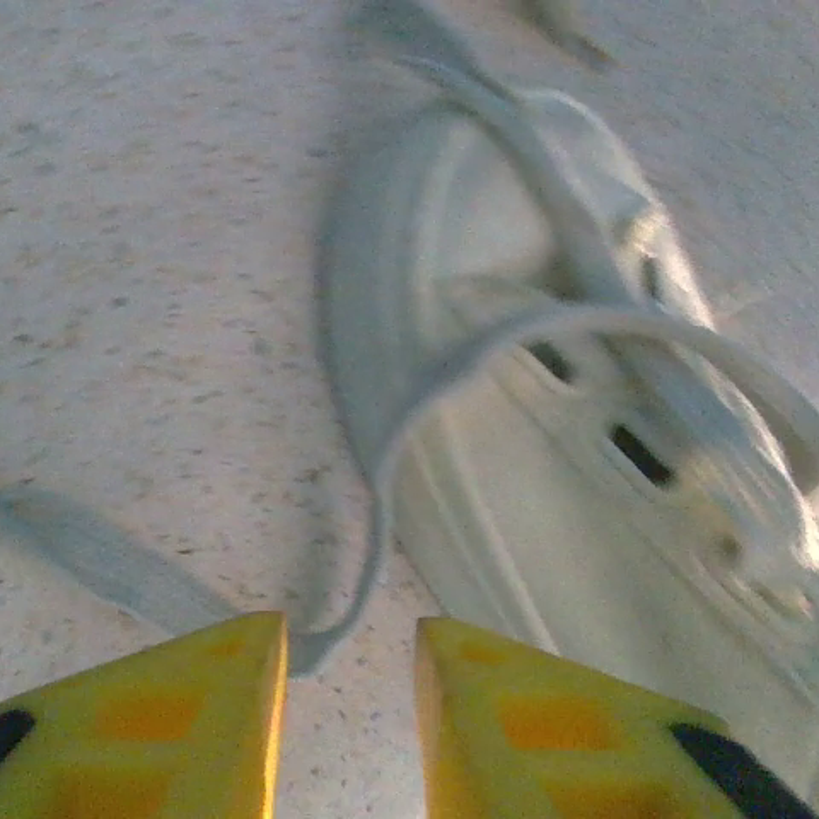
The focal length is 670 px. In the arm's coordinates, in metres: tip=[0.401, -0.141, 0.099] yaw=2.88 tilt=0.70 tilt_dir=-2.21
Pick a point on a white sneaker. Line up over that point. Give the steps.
White sneaker: pixel (592, 473)
Where the gripper would land: (251, 592)
Gap right in the picture ~ 0.069 m
Gap up in the picture ~ 0.030 m
Picture right, in the arm's axes = (cos(yaw), sin(yaw)) = (cos(2.88), sin(2.88)) = (-0.966, 0.259)
Picture up, in the arm's axes = (-sin(yaw), cos(yaw)) = (-0.259, -0.966)
Move = gap right * picture right + gap up * picture up = 0.069 * (-0.966, 0.259) + 0.030 * (-0.259, -0.966) = (-0.074, -0.011) m
New position = tip + move = (0.401, -0.141) + (-0.074, -0.011) = (0.327, -0.152) m
Distance to move = sqrt((-0.074)**2 + (-0.011)**2) = 0.075 m
Lined up before moving (within 0.02 m)? 0.075 >= 0.02, so no
